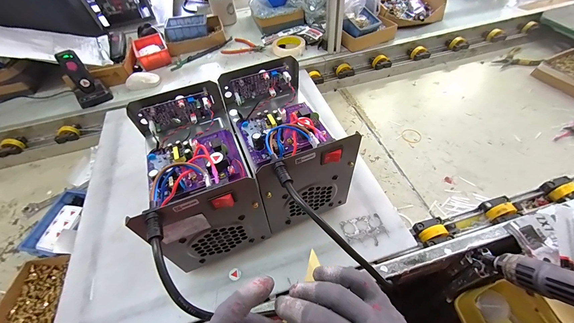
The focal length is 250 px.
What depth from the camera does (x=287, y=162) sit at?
0.318m

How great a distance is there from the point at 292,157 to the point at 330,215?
0.206 meters

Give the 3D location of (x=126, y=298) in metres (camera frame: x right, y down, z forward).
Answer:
(-0.256, 0.219, 0.408)

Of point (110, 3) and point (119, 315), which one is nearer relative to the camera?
point (119, 315)

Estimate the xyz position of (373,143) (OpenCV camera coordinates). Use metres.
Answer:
(0.229, -0.047, 0.674)

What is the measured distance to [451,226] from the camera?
49.5 cm

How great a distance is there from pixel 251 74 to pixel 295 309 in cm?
37.9

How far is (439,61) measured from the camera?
0.868 m

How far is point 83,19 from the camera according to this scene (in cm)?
90.6

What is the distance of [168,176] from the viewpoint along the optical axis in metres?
0.340

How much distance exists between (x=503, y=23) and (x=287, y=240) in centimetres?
108.4

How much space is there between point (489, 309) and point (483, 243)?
0.376 feet

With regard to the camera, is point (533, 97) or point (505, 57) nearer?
point (533, 97)

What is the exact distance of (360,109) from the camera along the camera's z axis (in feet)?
2.517

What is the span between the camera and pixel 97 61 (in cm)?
80.8

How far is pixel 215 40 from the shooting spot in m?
0.897

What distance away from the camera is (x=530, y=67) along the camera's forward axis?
2.690ft

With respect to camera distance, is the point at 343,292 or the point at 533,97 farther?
the point at 533,97

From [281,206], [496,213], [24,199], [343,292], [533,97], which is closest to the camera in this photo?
[343,292]

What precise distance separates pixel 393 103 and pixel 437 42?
31.9 cm

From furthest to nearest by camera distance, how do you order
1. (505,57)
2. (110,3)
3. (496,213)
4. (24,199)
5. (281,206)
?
(110,3) > (505,57) > (24,199) > (496,213) > (281,206)

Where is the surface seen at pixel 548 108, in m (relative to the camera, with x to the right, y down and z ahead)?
(0.724, -0.146, 0.705)

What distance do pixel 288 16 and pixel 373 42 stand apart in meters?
0.321
